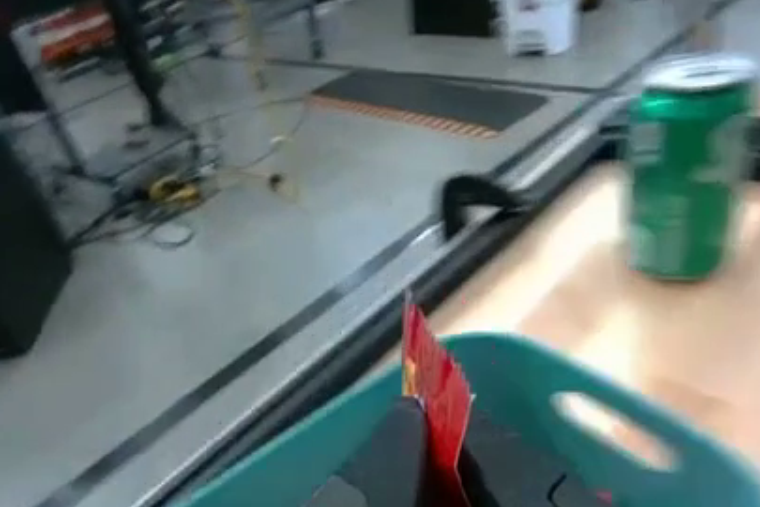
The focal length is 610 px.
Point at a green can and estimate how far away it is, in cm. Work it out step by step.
Pixel: (695, 106)
Edges: (676, 278), (697, 57)
Apparent size = sqrt((697 - 676)^2 + (278 - 57)^2) = 222 px
Real size: about 12.4 cm
Depth = focal length * real size / apparent size = 610 * 12.4 / 222 = 34.1 cm
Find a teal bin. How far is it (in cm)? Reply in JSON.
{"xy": [706, 500], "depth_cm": 19.7}
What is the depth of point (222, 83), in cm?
401.9
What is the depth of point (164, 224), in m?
2.643
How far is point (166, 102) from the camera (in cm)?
360.9
